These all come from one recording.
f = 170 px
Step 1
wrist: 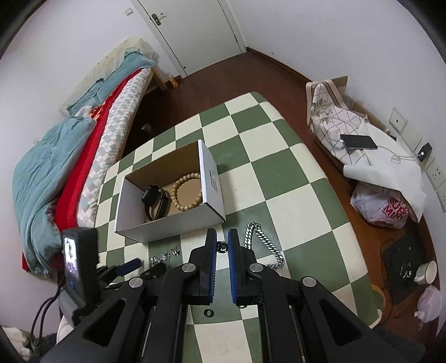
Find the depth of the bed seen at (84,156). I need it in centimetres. approximately 60.9 centimeters
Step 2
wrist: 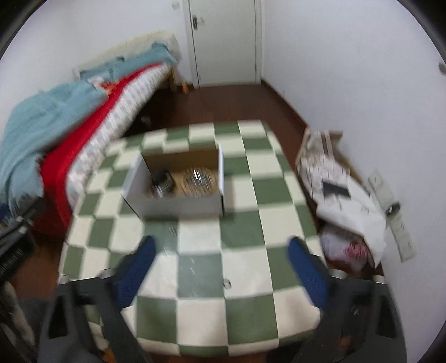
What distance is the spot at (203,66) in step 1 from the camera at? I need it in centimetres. approximately 183.3 centimeters
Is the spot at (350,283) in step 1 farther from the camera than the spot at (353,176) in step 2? no
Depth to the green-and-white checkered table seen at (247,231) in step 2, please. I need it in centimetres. approximately 30.0 centimeters
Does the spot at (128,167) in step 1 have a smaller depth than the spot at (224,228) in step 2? no
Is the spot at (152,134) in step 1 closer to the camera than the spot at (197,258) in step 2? no
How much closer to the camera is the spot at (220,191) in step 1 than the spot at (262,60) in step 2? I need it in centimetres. 150.0 centimeters
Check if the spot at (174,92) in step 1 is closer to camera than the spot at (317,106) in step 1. no
